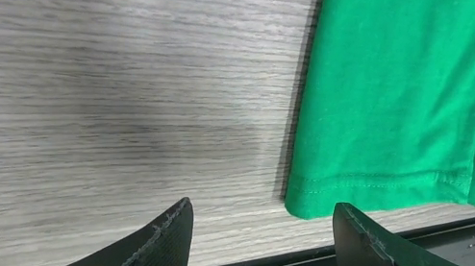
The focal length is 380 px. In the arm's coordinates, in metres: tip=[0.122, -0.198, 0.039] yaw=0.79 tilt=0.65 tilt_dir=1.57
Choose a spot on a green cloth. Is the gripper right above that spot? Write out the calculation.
Green cloth: pixel (440, 32)
Where the gripper would land: (234, 178)
Error right in the picture ≈ 0.108 m
Error up in the picture ≈ 0.061 m
Picture right, in the arm's axes = (cos(yaw), sin(yaw)) = (cos(0.79), sin(0.79)) = (0.704, 0.710)
Picture up, in the arm's axes = (-sin(yaw), cos(yaw)) = (-0.710, 0.704)
Move = error right × picture right + error up × picture up = 0.108 × (0.704, 0.710) + 0.061 × (-0.710, 0.704) = (0.033, 0.120) m
Target = tip + move = (0.122, -0.198) + (0.033, 0.120) = (0.155, -0.078) m
Length of the move = √(0.033² + 0.120²) = 0.124 m
Lined up (within 0.02 m)? 0.124 ≥ 0.02, so no
